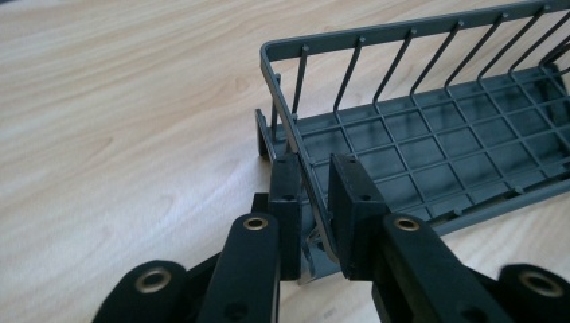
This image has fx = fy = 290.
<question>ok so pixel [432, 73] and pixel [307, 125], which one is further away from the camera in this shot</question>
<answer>pixel [432, 73]</answer>
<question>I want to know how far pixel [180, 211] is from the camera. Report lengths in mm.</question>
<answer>192</answer>
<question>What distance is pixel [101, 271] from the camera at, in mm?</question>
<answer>173</answer>
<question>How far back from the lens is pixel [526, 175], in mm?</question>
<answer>204</answer>
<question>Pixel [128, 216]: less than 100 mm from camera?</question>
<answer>No.</answer>
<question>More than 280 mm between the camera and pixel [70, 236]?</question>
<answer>No.</answer>
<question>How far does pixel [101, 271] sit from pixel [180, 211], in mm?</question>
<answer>56</answer>
